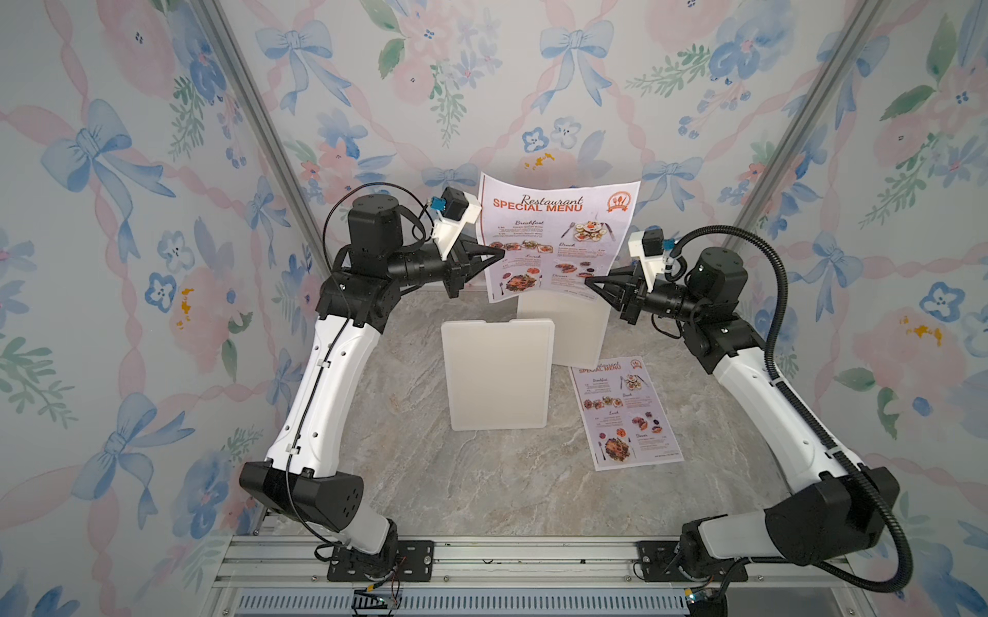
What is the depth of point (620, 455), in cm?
89.8
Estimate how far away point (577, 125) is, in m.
0.885
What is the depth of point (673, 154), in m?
0.938
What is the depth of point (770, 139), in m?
0.903
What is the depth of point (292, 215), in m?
1.008
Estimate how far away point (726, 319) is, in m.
0.570
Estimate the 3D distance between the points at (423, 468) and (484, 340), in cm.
34.2
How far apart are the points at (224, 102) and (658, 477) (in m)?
1.207
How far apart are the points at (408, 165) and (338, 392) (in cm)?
70.8
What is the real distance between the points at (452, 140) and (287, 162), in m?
0.404
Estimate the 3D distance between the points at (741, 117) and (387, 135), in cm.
81.0
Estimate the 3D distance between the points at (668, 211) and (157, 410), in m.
1.177
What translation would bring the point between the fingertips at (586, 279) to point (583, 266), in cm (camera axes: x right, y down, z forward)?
-1.5, -1.6, -3.9
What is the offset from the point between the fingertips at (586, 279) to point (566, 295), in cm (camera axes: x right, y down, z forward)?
-2.6, 2.5, 4.9
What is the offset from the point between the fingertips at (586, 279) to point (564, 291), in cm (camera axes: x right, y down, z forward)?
-3.0, 1.6, 5.1
